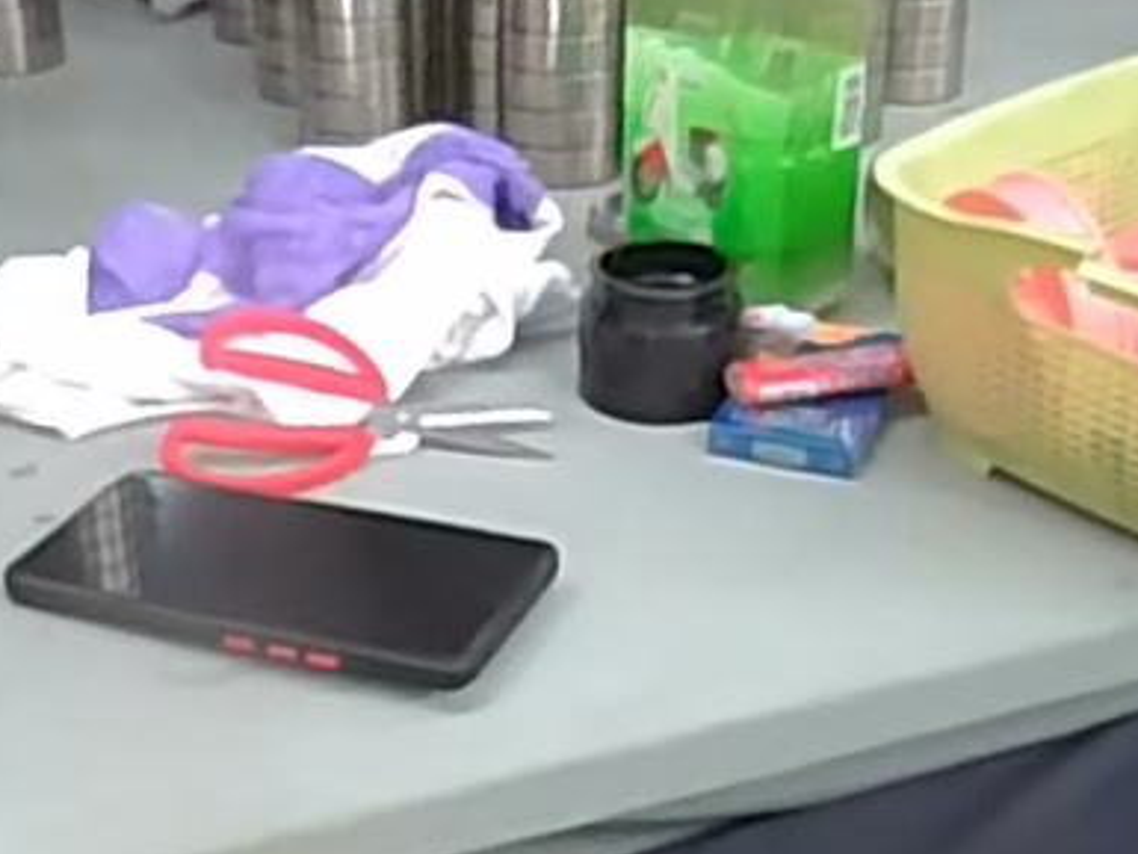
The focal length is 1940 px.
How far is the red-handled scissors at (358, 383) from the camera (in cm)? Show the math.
Opposite edges: (232, 309), (542, 427)
Actual size across the line of sight ≈ 11.9 cm
Size in pixels = √((542 − 232)² + (427 − 309)²) = 332 px
Distance from the camera = focal length × actual size / size in pixels = 1940 × 11.9 / 332 = 69.5 cm
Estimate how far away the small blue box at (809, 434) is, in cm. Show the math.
Opposite edges: (705, 442), (882, 434)
Actual size across the line of sight ≈ 6.4 cm
Size in pixels = √((882 − 705)² + (442 − 434)²) = 177 px
Distance from the camera = focal length × actual size / size in pixels = 1940 × 6.4 / 177 = 70.1 cm
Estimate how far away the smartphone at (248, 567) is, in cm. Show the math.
Opposite edges: (39, 539), (519, 626)
Actual size across the line of sight ≈ 15.2 cm
Size in pixels = √((519 − 39)² + (626 − 539)²) = 488 px
Distance from the camera = focal length × actual size / size in pixels = 1940 × 15.2 / 488 = 60.4 cm
